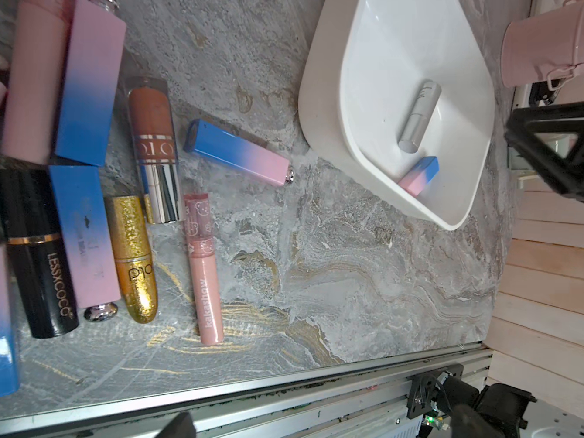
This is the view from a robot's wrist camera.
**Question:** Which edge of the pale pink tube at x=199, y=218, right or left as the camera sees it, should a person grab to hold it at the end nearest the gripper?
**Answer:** Right.

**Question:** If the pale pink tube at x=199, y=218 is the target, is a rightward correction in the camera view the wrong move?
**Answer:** Yes.

